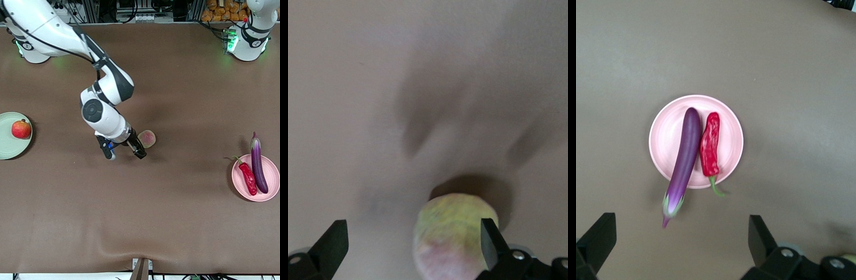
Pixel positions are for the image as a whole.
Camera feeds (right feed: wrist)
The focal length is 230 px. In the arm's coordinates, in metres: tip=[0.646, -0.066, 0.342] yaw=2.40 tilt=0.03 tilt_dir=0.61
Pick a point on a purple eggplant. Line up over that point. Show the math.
Purple eggplant: at (684, 157)
Where the gripper would land: (692, 156)
Offset right in the image: about -0.017 m
Offset up in the image: about -0.002 m
Image right, in the arm's axes = (cos(yaw), sin(yaw)) = (cos(2.40), sin(2.40)) = (-0.737, 0.675)
Image up, in the arm's axes = (-sin(yaw), cos(yaw)) = (-0.675, -0.737)
Move = offset right * image right + offset up * image up = -0.017 * (-0.737, 0.675) + (-0.002) * (-0.675, -0.737) = (0.014, -0.010) m
Goal = tip + move = (0.646, -0.066) + (0.014, -0.010) = (0.660, -0.076) m
Length of the move = sqrt(0.014^2 + (-0.010)^2) = 0.017 m
Lined up before the move (within 0.02 m)? 0.017 < 0.02, so yes
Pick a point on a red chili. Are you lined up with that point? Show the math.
Red chili: at (709, 145)
Where the gripper would land: (692, 156)
Offset right in the image: about 0.035 m
Offset up in the image: about 0.020 m
Image right, in the arm's axes = (cos(yaw), sin(yaw)) = (cos(2.40), sin(2.40)) = (-0.737, 0.675)
Image up, in the arm's axes = (-sin(yaw), cos(yaw)) = (-0.675, -0.737)
Move = offset right * image right + offset up * image up = 0.035 * (-0.737, 0.675) + 0.020 * (-0.675, -0.737) = (-0.039, 0.009) m
Goal = tip + move = (0.646, -0.066) + (-0.039, 0.009) = (0.607, -0.057) m
Length of the move = sqrt((-0.039)^2 + 0.009^2) = 0.040 m
Lined up (within 0.02 m)? 0.040 >= 0.02, so no
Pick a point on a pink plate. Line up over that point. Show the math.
Pink plate: at (666, 136)
Where the gripper would land: (692, 156)
Offset right in the image: about -0.058 m
Offset up in the image: about 0.037 m
Image right, in the arm's axes = (cos(yaw), sin(yaw)) = (cos(2.40), sin(2.40)) = (-0.737, 0.675)
Image up, in the arm's axes = (-sin(yaw), cos(yaw)) = (-0.675, -0.737)
Move = offset right * image right + offset up * image up = -0.058 * (-0.737, 0.675) + 0.037 * (-0.675, -0.737) = (0.018, -0.066) m
Goal = tip + move = (0.646, -0.066) + (0.018, -0.066) = (0.664, -0.132) m
Length of the move = sqrt(0.018^2 + (-0.066)^2) = 0.068 m
Lined up before the move (within 0.02 m)? 0.068 >= 0.02, so no
